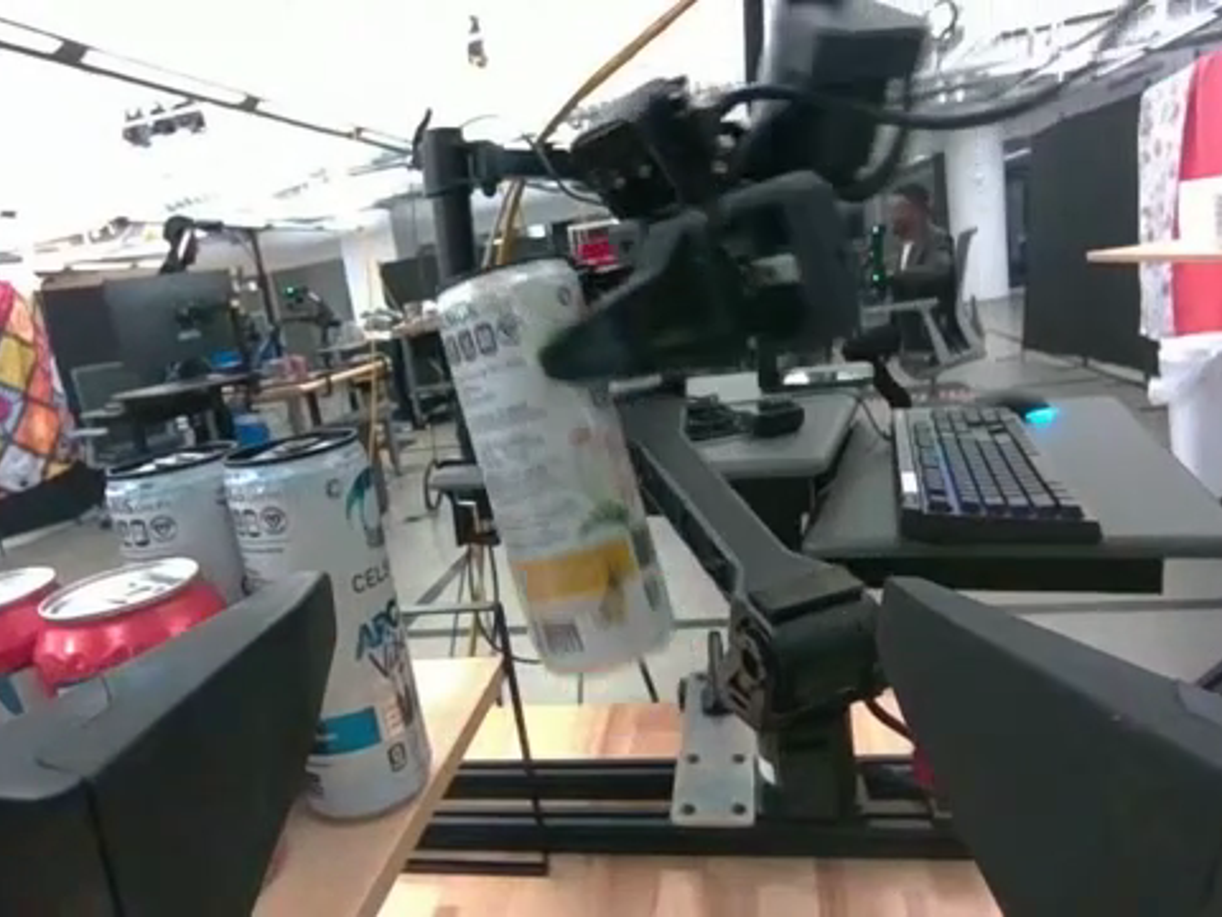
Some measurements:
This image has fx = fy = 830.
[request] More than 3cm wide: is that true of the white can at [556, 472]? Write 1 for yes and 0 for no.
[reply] 1
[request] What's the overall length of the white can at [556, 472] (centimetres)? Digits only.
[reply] 15.4
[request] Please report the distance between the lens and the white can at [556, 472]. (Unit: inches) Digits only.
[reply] 11.9
